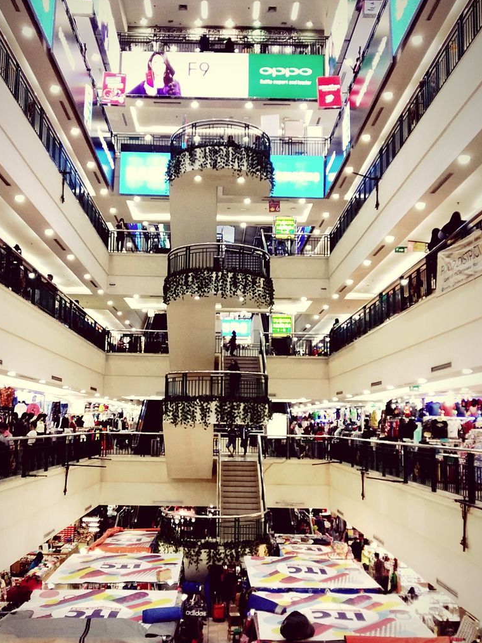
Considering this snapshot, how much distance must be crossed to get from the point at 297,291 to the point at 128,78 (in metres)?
11.0

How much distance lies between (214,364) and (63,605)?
9045 millimetres

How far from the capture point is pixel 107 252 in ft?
75.3

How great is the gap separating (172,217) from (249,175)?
2.58 meters

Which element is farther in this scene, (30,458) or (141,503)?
(141,503)

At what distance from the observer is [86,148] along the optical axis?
19.8m

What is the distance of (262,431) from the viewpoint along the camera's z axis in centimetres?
2185

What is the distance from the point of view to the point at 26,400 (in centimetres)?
1982

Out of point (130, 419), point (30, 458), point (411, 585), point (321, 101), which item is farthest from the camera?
point (130, 419)

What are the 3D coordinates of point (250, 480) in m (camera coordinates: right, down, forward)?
(0.29, 4.98, 18.06)

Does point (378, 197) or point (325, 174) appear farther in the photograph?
point (325, 174)

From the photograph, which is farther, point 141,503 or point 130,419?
point 130,419

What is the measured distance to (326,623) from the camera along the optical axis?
9.08 metres

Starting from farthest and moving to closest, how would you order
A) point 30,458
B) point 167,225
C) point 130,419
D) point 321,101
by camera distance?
point 130,419, point 167,225, point 321,101, point 30,458

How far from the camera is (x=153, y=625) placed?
930 centimetres

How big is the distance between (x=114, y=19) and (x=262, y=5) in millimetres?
6807

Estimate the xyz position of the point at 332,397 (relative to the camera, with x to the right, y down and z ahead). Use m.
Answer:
(3.55, 2.96, 22.78)

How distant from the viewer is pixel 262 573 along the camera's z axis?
39.2ft

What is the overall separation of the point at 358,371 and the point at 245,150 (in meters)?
8.07

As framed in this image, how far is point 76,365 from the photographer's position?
62.5 feet

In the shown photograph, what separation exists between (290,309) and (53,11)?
560 inches

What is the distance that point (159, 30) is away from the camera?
29000 millimetres

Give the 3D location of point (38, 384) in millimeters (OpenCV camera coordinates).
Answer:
(-6133, 1903, 17342)
